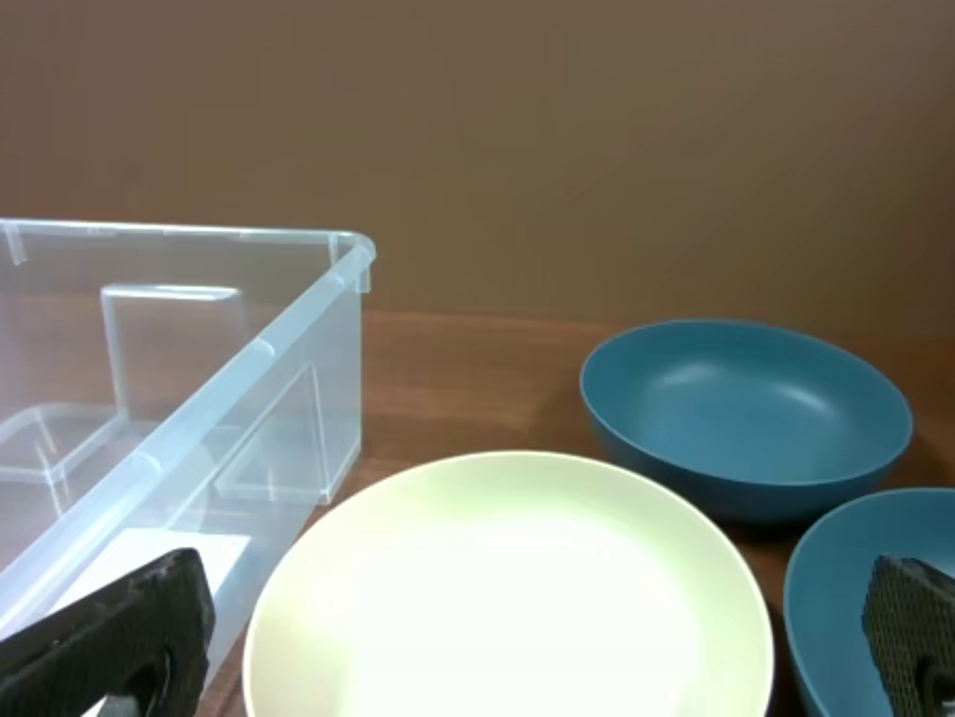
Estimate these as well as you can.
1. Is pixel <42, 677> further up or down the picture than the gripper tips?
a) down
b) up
a)
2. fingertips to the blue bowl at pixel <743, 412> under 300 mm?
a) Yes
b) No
b)
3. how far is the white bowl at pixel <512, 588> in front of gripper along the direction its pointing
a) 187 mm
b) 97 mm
a)
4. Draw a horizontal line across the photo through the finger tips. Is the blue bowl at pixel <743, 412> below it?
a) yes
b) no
b)
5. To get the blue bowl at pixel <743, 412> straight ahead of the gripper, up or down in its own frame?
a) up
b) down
b)
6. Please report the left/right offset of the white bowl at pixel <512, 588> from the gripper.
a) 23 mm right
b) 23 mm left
b)
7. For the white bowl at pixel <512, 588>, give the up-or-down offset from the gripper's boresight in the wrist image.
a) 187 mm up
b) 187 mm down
b)
